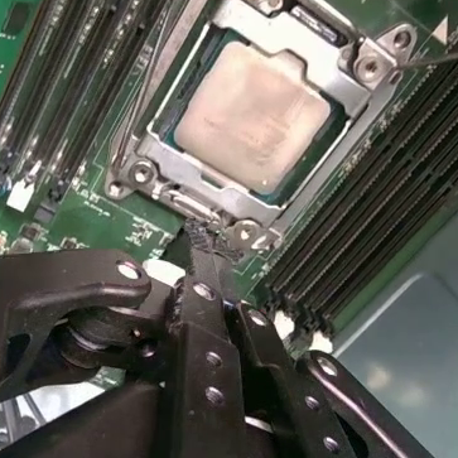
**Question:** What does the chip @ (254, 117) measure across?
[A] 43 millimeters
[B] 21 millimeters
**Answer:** [A]

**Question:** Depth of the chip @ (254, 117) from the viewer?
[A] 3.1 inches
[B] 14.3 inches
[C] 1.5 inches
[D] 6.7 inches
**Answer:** [D]

